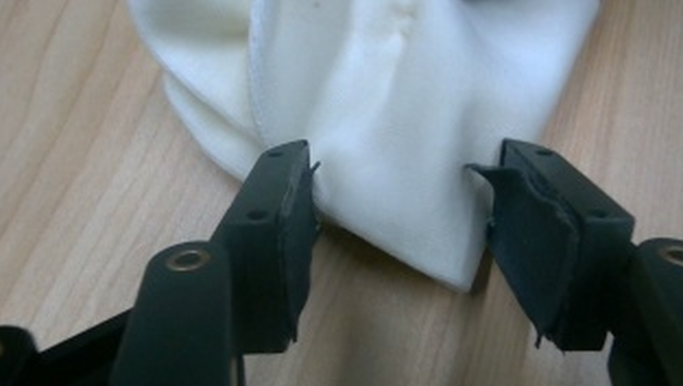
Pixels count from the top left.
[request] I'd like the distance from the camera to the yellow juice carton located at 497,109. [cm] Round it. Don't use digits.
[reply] not found
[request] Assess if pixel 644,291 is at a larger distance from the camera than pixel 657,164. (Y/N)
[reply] N
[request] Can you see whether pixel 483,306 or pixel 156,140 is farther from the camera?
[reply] pixel 156,140
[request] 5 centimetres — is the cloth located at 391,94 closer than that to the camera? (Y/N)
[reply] N
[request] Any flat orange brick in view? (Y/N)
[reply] N
